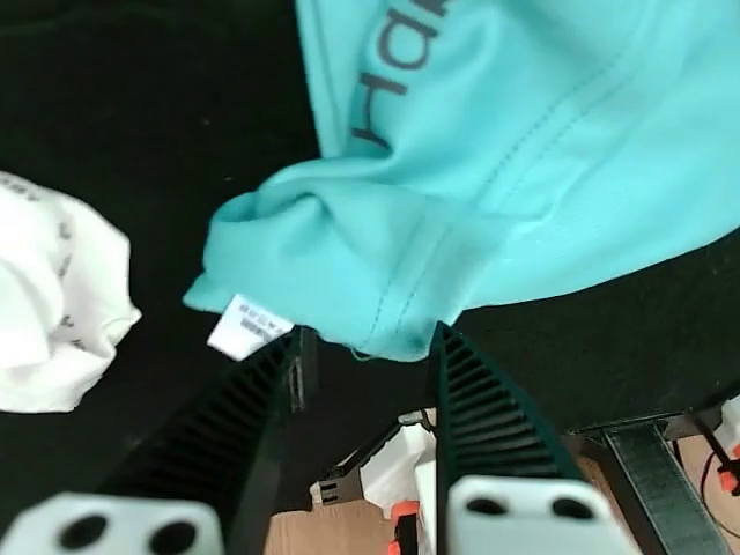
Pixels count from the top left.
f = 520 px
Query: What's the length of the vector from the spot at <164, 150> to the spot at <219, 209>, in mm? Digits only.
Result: 21
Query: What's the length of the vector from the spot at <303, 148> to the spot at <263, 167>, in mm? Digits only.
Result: 12
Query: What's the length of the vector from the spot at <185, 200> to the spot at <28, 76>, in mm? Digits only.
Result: 46
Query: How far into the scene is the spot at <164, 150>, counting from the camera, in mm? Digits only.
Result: 139
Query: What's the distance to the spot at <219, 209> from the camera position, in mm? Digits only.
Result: 140
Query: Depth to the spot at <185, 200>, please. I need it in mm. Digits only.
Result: 149
